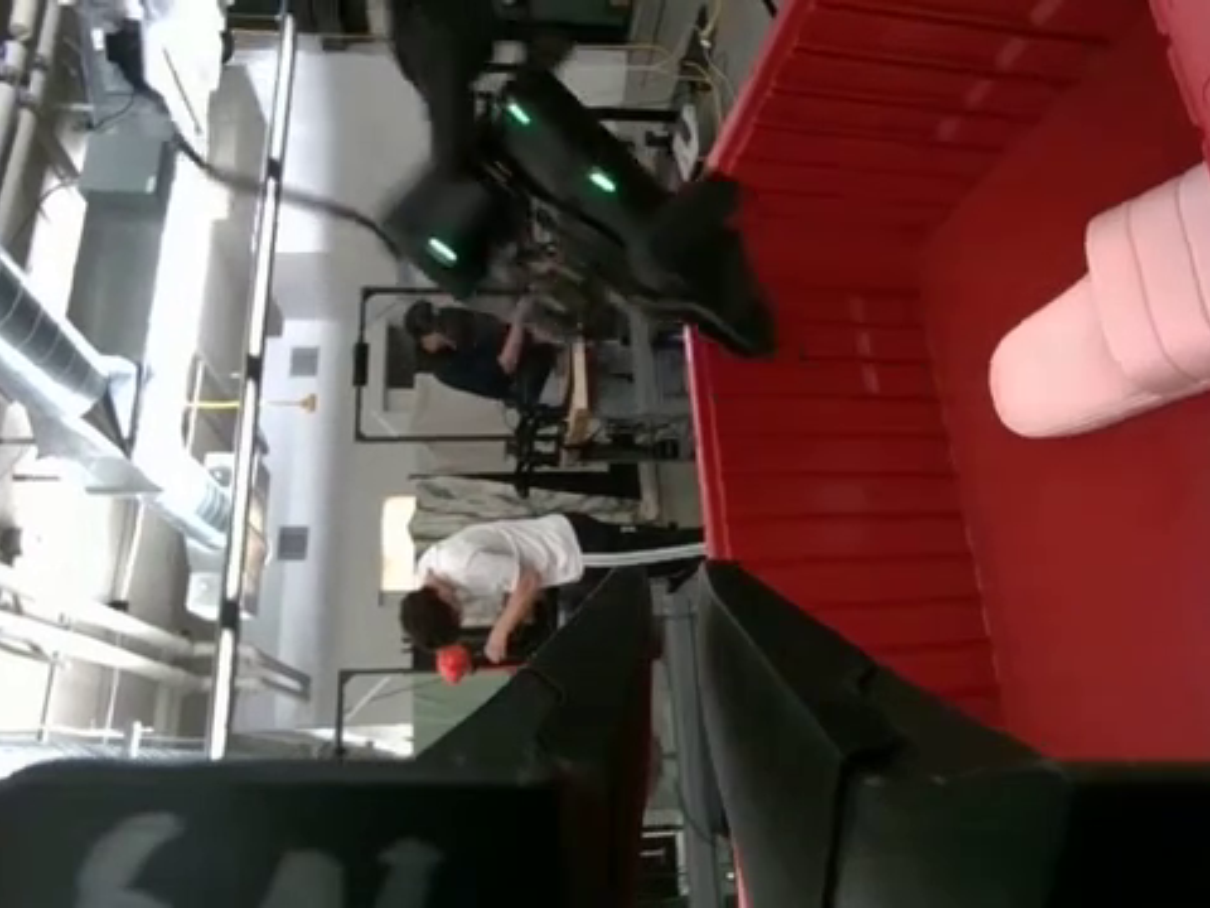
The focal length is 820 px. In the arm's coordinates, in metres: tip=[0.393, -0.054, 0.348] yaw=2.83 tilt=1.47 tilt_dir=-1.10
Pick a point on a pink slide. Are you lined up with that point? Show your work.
Pink slide: at (1148, 336)
Spot straight below the gripper: right of the image
Error right in the image ~ -0.186 m
Error up in the image ~ 0.191 m
Image right, in the arm's axes = (cos(yaw), sin(yaw)) = (cos(2.83), sin(2.83)) = (-0.952, 0.307)
Image up, in the arm's axes = (-sin(yaw), cos(yaw)) = (-0.307, -0.952)
Move = error right * image right + error up * image up = -0.186 * (-0.952, 0.307) + 0.191 * (-0.307, -0.952) = (0.118, -0.239) m
Target = tip + move = (0.393, -0.054) + (0.118, -0.239) = (0.511, -0.293) m
Length of the move = sqrt(0.118**2 + (-0.239)**2) = 0.267 m
Lined up (within 0.02 m)? 0.267 >= 0.02, so no
